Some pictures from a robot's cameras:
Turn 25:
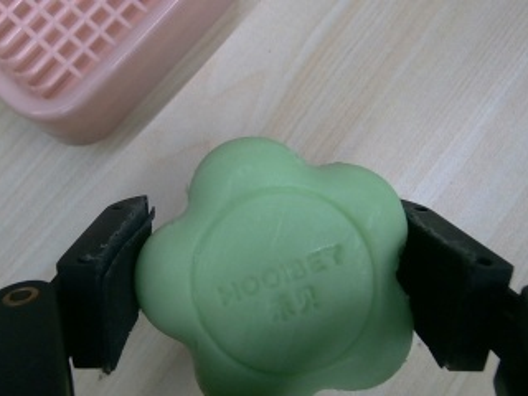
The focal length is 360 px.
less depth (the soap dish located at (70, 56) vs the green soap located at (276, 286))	the green soap
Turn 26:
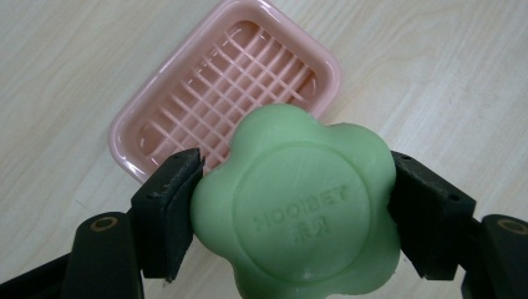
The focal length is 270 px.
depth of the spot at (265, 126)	7.7 cm
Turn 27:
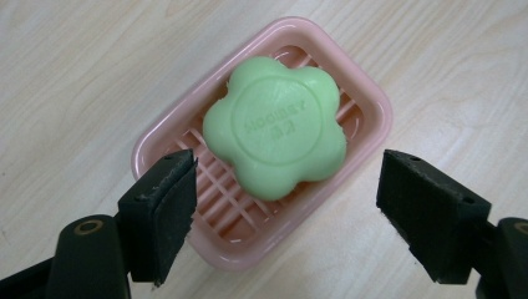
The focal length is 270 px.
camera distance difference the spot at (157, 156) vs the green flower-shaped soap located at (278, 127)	2.5 cm
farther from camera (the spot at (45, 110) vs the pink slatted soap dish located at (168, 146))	the spot at (45, 110)
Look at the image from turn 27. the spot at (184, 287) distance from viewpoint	15.6 cm
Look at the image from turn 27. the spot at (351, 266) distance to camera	15.9 cm
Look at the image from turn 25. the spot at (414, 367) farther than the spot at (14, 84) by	3.8 cm
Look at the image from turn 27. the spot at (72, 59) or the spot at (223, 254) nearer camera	the spot at (223, 254)
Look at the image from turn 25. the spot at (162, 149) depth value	15.9 cm
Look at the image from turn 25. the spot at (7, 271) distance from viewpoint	14.6 cm
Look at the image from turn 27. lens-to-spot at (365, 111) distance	14.7 cm
